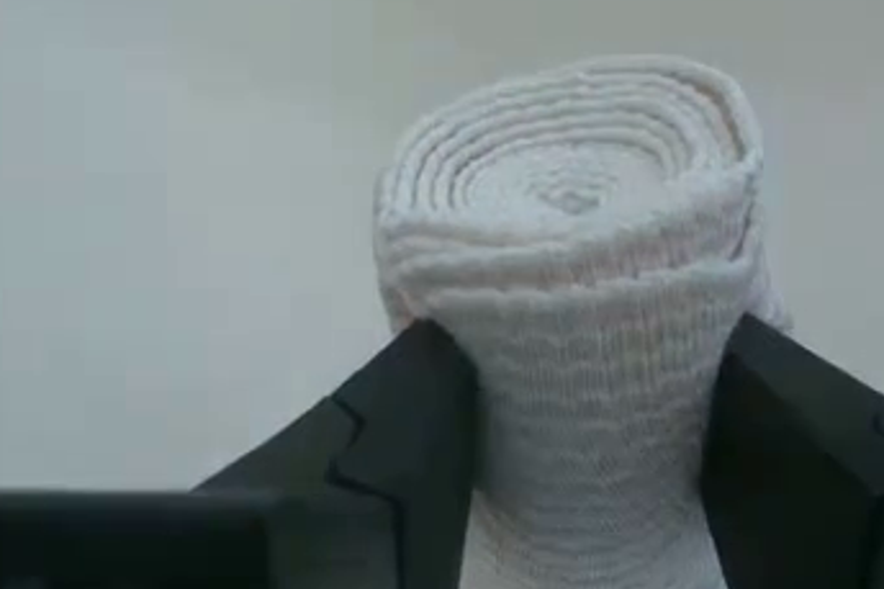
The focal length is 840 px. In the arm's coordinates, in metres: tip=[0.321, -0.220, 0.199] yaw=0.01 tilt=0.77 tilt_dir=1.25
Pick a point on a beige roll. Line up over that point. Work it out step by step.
Beige roll: at (571, 240)
Spot straight below the gripper: (579, 324)
Offset right in the picture ≈ -0.011 m
Offset up in the picture ≈ 0.004 m
Picture right, in the arm's axes = (cos(yaw), sin(yaw)) = (cos(0.01), sin(0.01)) = (1.000, 0.010)
Picture up, in the arm's axes = (-sin(yaw), cos(yaw)) = (-0.010, 1.000)
Move = offset right × picture right + offset up × picture up = -0.011 × (1.000, 0.010) + 0.004 × (-0.010, 1.000) = (-0.011, 0.004) m
Target = tip + move = (0.321, -0.220) + (-0.011, 0.004) = (0.310, -0.216) m
Length of the move = √((-0.011)² + 0.004²) = 0.012 m
Lined up before the move (within 0.02 m)? 0.012 < 0.02, so yes
